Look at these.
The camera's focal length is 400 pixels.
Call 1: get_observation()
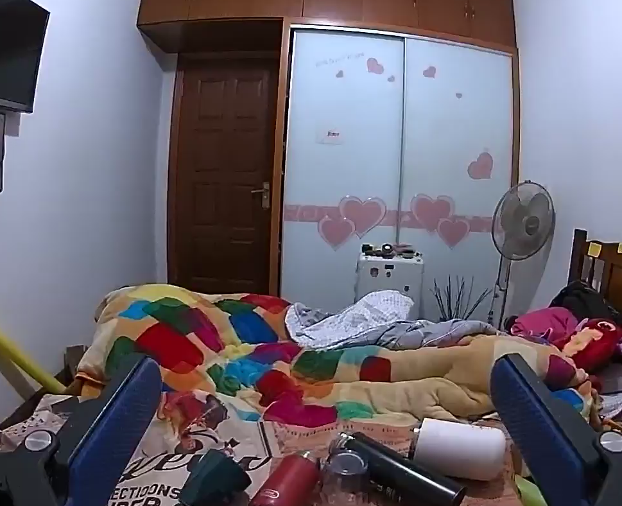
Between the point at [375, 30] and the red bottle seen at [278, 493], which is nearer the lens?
red bottle seen at [278, 493]
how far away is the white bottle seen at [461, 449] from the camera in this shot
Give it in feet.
1.6
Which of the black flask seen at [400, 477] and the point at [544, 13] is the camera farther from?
point at [544, 13]
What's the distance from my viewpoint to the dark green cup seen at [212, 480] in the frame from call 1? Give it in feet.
1.4
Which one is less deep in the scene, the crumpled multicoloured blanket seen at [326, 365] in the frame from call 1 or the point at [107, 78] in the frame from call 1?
crumpled multicoloured blanket seen at [326, 365] in the frame from call 1
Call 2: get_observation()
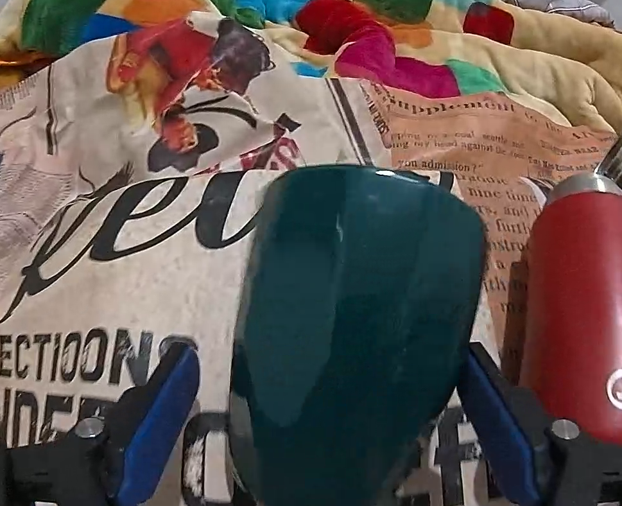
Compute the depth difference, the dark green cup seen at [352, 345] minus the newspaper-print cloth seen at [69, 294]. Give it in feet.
-0.2
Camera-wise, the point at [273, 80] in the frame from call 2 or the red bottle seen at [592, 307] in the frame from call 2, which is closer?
red bottle seen at [592, 307] in the frame from call 2
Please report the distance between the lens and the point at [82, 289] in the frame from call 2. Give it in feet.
0.5
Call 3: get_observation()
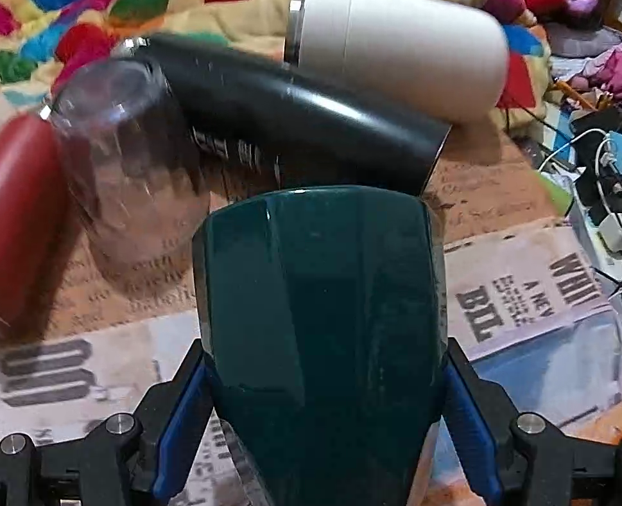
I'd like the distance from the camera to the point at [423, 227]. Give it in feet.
0.3
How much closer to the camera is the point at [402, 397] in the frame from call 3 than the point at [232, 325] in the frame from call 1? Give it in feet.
3.7
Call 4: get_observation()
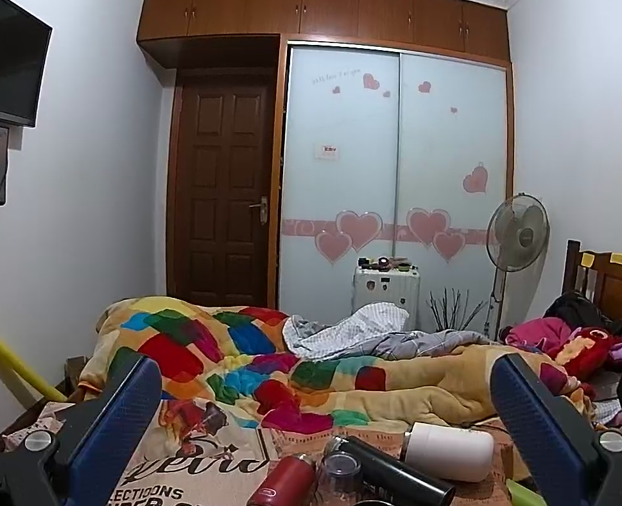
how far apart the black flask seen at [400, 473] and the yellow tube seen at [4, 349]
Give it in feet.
4.8
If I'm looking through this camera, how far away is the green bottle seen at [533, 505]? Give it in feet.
1.4
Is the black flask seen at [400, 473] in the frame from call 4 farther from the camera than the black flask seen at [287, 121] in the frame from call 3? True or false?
true
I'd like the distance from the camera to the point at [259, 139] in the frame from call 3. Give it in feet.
0.6
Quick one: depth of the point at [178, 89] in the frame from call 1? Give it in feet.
9.3
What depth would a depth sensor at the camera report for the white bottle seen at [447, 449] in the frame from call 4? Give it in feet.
1.7
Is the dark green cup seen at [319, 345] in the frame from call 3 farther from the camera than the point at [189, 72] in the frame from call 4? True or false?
false
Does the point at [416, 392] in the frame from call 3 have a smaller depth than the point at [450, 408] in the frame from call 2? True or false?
true
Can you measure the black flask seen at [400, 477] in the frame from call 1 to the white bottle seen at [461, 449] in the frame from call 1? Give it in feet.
0.3
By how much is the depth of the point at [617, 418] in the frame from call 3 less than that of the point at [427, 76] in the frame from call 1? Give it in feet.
6.8
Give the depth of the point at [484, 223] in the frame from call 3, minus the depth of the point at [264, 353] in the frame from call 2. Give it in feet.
0.4
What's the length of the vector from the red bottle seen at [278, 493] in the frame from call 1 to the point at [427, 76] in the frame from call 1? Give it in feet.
8.0
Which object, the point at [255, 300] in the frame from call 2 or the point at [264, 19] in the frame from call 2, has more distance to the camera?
point at [264, 19] in the frame from call 2
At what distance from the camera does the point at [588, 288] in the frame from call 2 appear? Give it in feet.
0.4
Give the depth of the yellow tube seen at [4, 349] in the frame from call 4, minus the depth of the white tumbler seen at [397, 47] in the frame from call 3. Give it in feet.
3.1
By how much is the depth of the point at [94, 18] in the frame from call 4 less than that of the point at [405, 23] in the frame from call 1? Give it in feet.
1.7
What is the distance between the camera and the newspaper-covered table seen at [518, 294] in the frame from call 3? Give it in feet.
0.6
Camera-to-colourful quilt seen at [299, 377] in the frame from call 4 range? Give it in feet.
3.5
